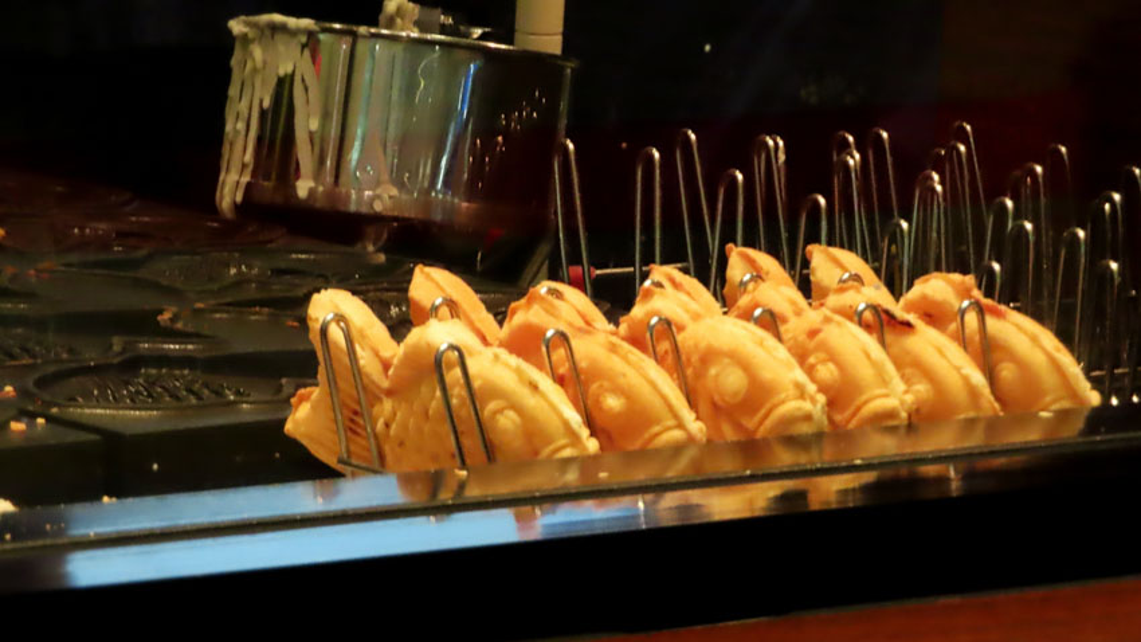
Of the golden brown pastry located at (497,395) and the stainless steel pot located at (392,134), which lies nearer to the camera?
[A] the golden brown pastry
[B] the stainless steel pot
[A] the golden brown pastry
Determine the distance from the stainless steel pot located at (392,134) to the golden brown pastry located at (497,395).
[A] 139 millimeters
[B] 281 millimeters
[B] 281 millimeters
